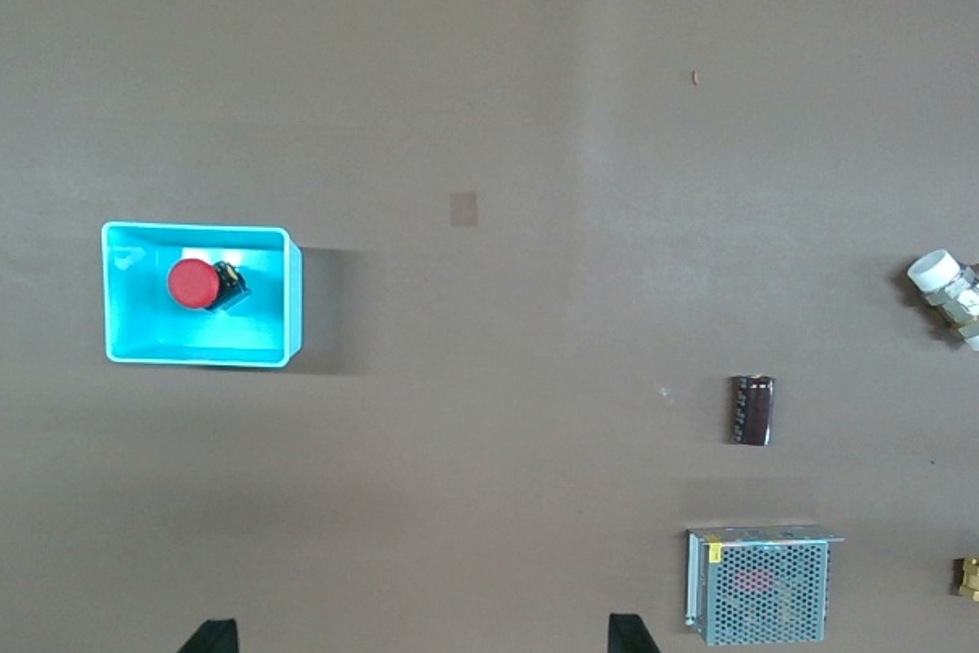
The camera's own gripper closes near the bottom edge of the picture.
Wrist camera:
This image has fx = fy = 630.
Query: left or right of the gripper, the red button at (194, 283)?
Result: left
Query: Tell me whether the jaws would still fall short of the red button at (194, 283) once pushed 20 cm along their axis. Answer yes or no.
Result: yes
